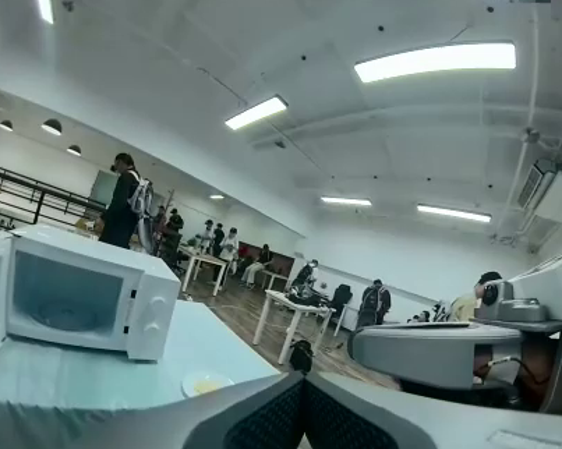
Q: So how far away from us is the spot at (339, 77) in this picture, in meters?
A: I'd say 2.346 meters.
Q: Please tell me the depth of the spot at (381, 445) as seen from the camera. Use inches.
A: 1.4 inches, roughly.
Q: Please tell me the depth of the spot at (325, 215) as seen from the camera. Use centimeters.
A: Around 596.9 centimeters.
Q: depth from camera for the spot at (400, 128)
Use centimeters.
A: Its depth is about 257.6 centimeters.
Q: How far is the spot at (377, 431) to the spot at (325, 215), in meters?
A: About 6.066 meters apart.
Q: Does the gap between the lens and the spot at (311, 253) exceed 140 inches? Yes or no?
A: yes
